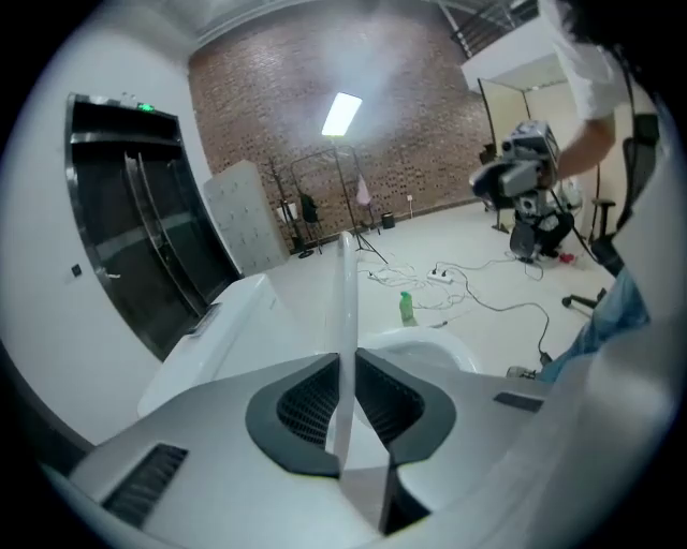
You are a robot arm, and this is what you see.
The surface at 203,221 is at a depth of 211.1 cm.
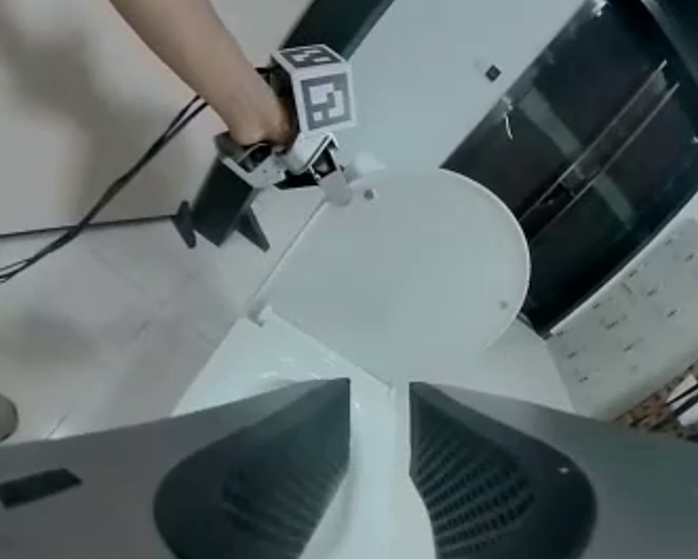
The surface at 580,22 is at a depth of 140.6 cm.
